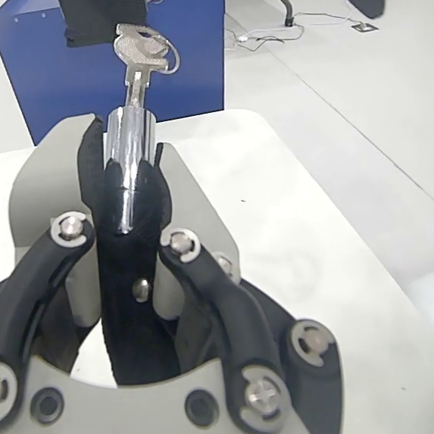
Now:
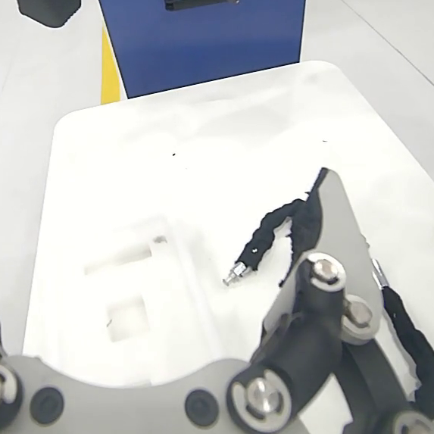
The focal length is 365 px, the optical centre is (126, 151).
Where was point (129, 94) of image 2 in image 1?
[35, 141]
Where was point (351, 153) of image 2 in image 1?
[273, 214]
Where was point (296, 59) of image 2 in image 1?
[219, 107]
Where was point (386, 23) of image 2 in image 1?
[324, 83]
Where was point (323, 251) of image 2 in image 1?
moved
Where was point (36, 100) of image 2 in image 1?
out of view
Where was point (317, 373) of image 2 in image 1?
on the gripper
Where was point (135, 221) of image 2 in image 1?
out of view
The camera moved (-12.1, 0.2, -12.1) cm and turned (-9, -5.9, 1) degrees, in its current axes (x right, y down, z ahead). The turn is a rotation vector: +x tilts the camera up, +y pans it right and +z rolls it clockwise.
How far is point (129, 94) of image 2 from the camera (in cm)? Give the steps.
Match in image 1: (35, 141)
Lens distortion: small
Corrected for the turn = (35, 141) rotated by (9, 5.9, -1) degrees = (72, 85)
Parallax in x = 72 − 129 = -57 px
Pixels from centre = 72 − 126 = -54 px
Depth = (focal length × move right − pixels from centre × move ahead) / parallax = (365 × (-12.1) − (-54) × (-12.1)) / (-57) = (-4416.5 − 653.4) / (-57) = -5069.9 / (-57) = 88.9 cm
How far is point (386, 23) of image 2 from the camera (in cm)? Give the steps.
Match in image 1: (324, 83)
Lens distortion: too large to triangulate
Estimated depth ≈ 177.4 cm
